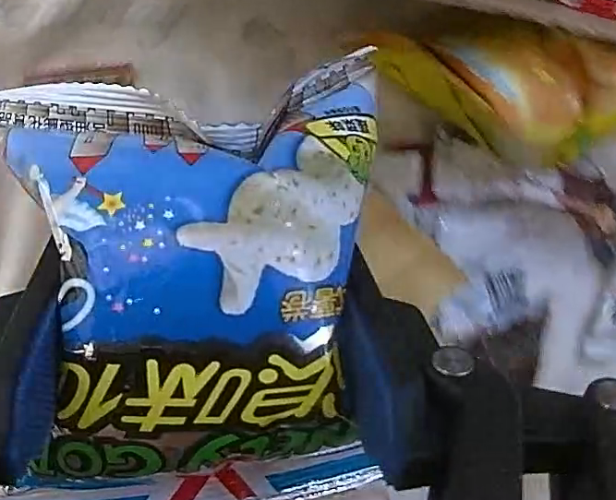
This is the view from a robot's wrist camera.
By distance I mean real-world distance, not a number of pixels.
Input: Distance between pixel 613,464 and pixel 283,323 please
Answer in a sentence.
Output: I get 58 millimetres.
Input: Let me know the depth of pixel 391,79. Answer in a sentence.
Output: That's 200 millimetres.
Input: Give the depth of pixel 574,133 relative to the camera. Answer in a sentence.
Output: The camera is 169 millimetres from pixel 574,133.
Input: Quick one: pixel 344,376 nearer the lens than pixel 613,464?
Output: No.
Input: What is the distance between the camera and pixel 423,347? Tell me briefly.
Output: Roughly 91 millimetres from the viewpoint.
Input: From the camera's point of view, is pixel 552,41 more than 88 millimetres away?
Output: Yes.
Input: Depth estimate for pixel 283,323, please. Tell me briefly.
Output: About 97 millimetres from the camera.
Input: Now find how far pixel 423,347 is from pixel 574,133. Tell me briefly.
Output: Roughly 115 millimetres in a straight line.
